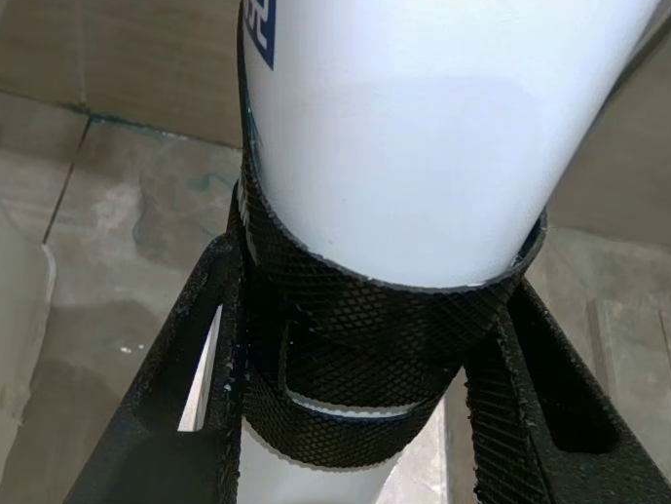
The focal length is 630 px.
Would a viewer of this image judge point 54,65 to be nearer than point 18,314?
No

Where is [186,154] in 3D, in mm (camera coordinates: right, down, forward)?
(-144, -95, 601)

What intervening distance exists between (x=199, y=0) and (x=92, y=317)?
0.263m

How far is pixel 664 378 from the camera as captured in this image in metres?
0.587

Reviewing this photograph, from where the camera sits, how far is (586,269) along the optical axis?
644mm

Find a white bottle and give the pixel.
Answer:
[429,127]

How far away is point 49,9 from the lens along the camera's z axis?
500 mm

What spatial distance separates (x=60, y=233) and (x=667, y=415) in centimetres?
55.2

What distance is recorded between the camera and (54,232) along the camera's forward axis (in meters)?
0.514

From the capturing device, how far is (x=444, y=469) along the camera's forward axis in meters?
0.486

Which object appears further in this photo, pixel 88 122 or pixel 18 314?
pixel 88 122

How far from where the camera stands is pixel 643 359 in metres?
0.594

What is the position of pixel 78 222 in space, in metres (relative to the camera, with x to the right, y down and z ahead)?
(-0.221, -0.026, 0.526)

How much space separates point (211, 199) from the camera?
1.915 feet

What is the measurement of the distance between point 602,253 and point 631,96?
18.5 centimetres

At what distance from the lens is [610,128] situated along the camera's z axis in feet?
1.854

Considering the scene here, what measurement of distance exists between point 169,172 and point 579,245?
421 millimetres
